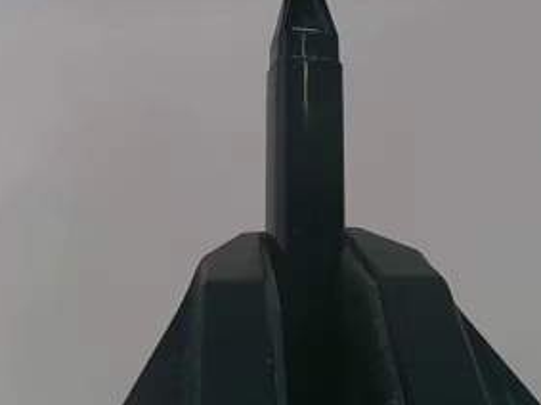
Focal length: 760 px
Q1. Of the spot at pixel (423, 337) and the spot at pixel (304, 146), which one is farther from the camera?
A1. The spot at pixel (304, 146)

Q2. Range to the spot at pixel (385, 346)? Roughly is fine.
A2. About 7 cm

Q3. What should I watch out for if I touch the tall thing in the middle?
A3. Its narrow, tapered end

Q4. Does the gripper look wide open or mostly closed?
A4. Mostly closed

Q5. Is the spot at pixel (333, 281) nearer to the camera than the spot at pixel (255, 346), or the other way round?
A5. The spot at pixel (255, 346)

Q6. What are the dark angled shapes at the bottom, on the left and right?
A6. They look like gripper jaws

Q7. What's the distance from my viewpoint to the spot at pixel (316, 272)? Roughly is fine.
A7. About 9 cm

